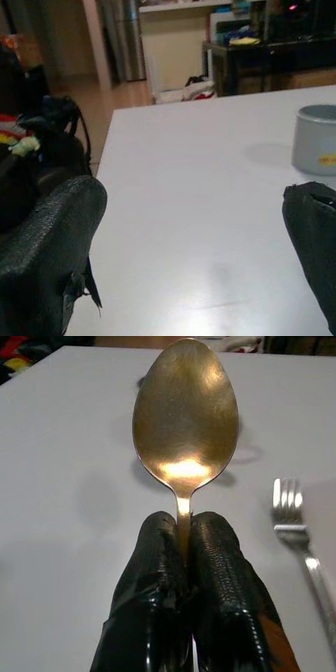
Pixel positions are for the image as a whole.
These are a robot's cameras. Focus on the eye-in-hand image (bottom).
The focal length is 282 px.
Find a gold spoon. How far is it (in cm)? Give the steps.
Location: (186, 414)
Endpoints: (133, 429), (224, 467)
Size in pixels = √((224 - 133)² + (467 - 429)²) = 99 px
True size ≈ 4.3 cm
Distance from the camera = focal length · true size / size in pixels = 282 · 4.3 / 99 = 12.2 cm
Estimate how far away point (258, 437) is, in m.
0.334
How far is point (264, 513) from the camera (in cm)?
24.5
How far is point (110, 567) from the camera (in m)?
0.210
